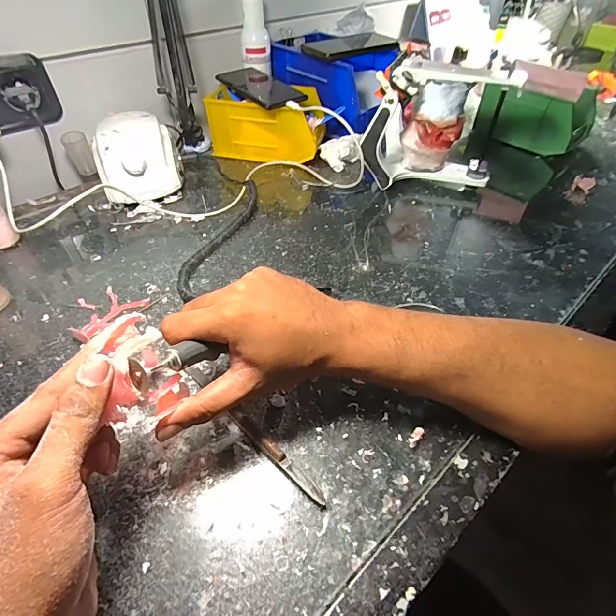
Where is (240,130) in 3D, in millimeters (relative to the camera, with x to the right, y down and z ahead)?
(-104, -275, 588)

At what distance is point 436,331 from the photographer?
274 mm

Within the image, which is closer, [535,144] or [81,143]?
[81,143]

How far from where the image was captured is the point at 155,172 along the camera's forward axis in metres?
0.508

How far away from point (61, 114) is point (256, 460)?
0.546 metres

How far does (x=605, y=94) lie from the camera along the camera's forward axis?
90.5 centimetres

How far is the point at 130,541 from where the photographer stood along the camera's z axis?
246 millimetres

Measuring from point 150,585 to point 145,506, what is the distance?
47 millimetres

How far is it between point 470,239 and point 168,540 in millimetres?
444

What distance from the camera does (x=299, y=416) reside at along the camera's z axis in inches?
12.13

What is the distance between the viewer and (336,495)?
26.7 cm

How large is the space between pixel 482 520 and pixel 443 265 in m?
0.886

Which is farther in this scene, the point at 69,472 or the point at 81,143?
the point at 81,143

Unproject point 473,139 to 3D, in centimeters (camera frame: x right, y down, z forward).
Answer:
(31.1, -31.8, 71.4)

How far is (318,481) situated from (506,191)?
26.37 inches

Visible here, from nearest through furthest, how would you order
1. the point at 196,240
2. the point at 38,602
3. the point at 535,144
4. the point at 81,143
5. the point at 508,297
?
1. the point at 38,602
2. the point at 508,297
3. the point at 196,240
4. the point at 81,143
5. the point at 535,144

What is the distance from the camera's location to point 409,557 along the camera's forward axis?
0.244 metres

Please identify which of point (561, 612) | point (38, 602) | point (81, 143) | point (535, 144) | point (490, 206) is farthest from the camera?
point (561, 612)

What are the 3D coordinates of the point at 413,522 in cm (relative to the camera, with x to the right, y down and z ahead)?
(7.1, 14.6, 25.8)

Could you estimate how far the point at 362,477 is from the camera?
0.276m

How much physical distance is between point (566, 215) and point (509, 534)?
2.816 ft

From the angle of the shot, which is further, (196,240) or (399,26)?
(399,26)

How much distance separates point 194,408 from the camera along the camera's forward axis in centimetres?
24.1
